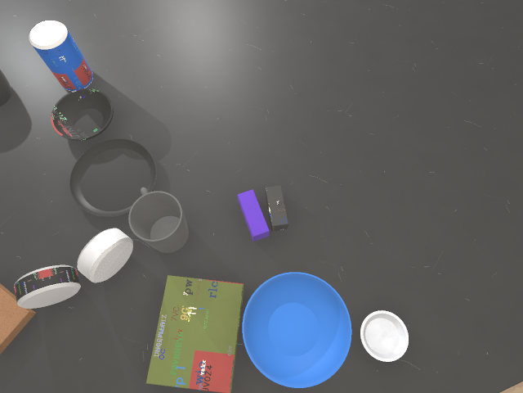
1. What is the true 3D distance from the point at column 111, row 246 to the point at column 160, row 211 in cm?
Approximately 10.6 cm
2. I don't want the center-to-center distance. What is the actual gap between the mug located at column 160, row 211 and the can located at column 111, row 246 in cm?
Approximately 1.6 cm
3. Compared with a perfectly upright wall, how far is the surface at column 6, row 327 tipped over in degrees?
Approximately 90°
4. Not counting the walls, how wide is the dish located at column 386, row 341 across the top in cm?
Approximately 6.5 cm
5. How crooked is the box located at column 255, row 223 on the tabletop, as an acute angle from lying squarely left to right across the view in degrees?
Approximately 70°
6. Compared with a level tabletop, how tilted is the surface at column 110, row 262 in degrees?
Approximately 90°
